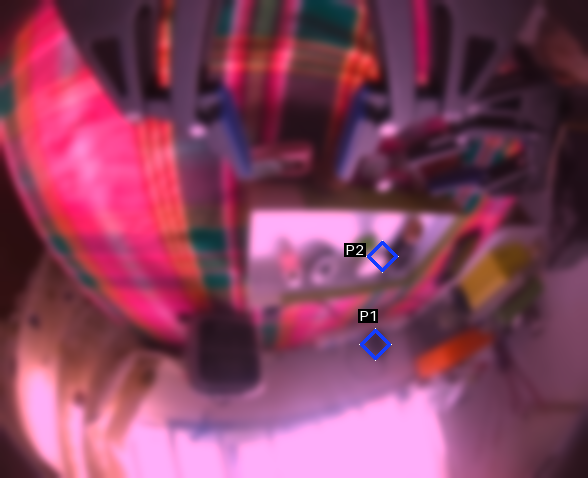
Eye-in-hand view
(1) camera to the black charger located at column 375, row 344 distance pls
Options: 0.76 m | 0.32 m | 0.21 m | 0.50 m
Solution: 0.50 m
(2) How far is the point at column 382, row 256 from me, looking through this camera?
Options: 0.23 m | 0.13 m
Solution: 0.23 m
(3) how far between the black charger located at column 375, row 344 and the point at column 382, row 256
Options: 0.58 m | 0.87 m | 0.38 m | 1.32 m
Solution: 0.38 m
